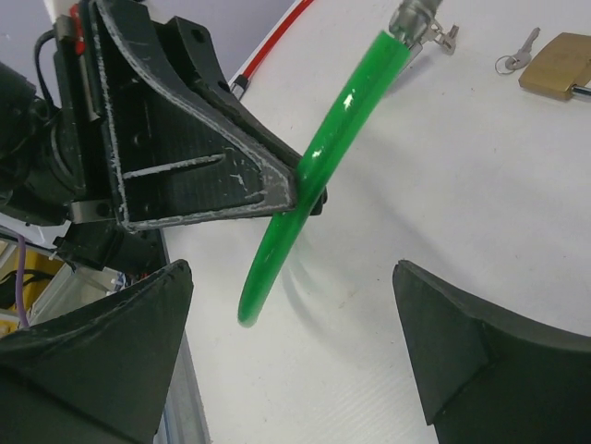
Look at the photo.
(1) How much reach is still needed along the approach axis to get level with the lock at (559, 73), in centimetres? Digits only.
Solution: 17.4
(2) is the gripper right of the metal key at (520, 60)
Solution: nope
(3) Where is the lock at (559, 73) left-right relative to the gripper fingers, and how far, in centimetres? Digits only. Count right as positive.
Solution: 19.7
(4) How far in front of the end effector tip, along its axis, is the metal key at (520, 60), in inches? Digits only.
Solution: 8.8
